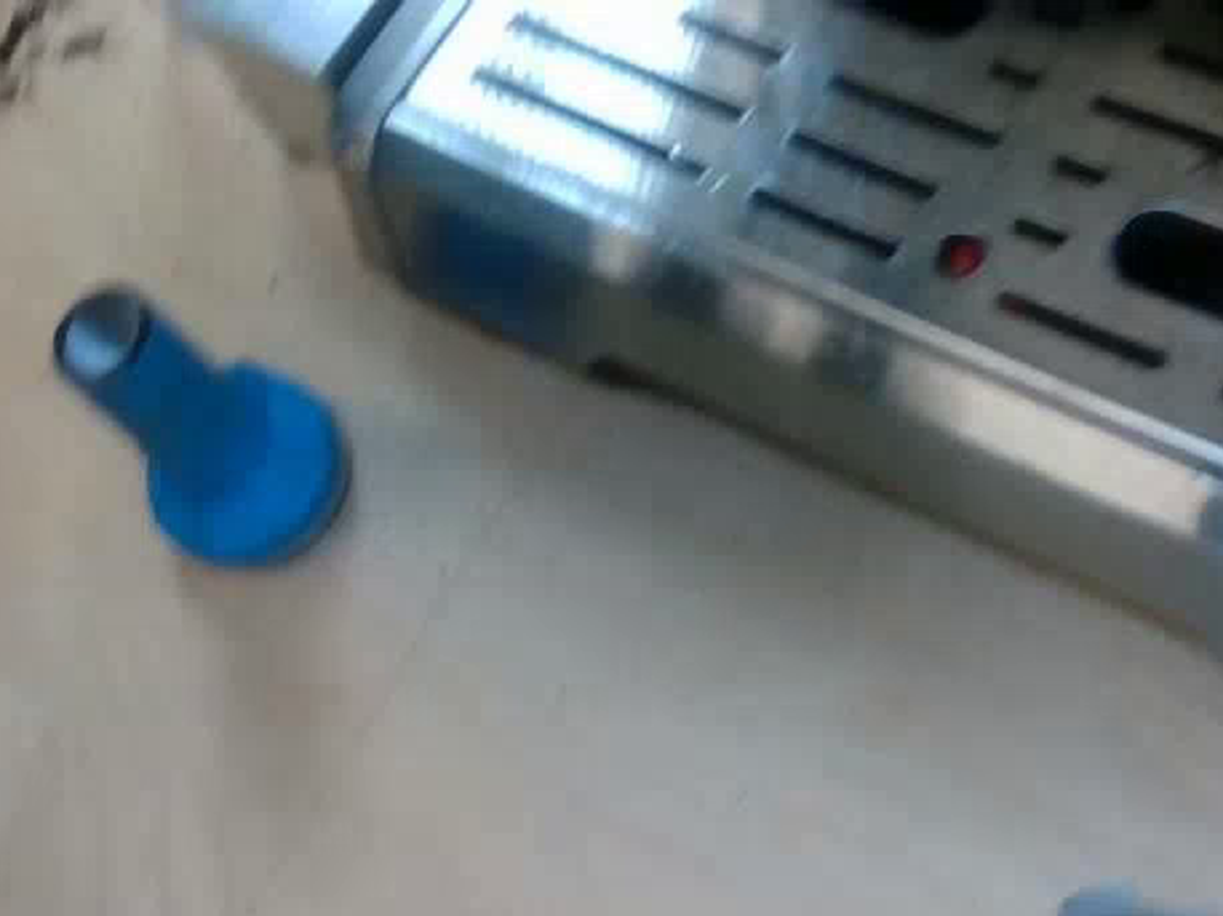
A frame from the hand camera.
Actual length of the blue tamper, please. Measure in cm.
Around 7.4 centimeters, longest side.
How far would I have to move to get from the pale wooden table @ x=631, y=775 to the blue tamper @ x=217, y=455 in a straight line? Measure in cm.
Looks like 12.6 centimeters.
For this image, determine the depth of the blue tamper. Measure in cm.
39.1 centimeters or so.
